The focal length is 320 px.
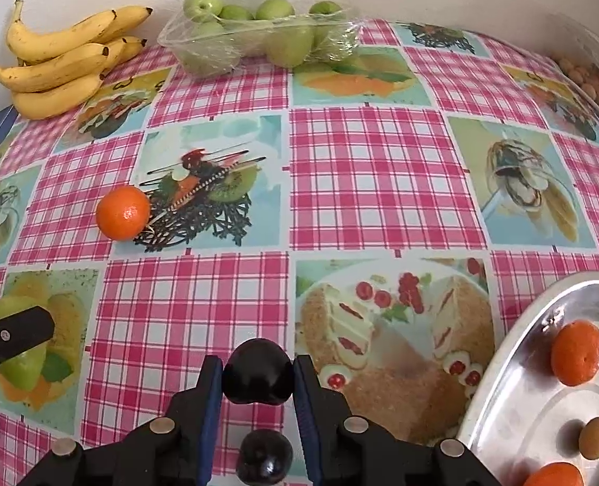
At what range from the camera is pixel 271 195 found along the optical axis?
0.664 feet

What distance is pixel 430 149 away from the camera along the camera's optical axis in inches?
8.42

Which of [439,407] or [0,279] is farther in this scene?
[0,279]

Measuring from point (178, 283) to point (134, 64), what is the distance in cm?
32.5

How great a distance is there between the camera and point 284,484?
0.12 metres

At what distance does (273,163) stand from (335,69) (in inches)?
5.07

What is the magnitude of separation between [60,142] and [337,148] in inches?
11.05

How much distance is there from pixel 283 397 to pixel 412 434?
0.08m

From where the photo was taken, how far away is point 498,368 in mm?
114

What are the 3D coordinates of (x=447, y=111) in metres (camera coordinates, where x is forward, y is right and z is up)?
(0.232, 0.124, 0.110)

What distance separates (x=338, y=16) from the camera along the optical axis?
228mm

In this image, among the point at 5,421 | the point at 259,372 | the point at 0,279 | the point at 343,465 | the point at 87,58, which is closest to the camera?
the point at 343,465

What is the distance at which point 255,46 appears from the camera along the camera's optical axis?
0.783ft

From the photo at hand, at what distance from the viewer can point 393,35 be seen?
0.30 metres

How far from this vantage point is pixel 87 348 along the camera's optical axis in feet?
0.53

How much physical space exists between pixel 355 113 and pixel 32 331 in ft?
0.83

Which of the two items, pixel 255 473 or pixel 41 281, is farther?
pixel 41 281

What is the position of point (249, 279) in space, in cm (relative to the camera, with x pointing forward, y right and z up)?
(17.6, -2.7, -2.0)

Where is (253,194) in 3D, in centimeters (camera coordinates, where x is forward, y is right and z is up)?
(20.4, -2.8, 3.1)

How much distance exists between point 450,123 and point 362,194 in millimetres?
109

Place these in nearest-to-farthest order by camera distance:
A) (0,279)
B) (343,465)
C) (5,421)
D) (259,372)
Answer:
(343,465)
(259,372)
(5,421)
(0,279)

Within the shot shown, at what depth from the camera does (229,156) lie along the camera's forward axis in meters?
0.22
